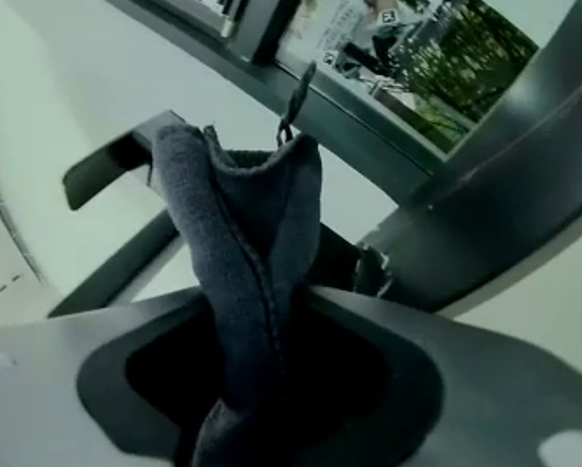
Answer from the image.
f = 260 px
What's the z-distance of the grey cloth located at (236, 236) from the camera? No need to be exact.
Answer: 90 mm
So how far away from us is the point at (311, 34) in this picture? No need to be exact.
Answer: 446 mm
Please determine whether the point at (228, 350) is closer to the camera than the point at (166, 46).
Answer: Yes
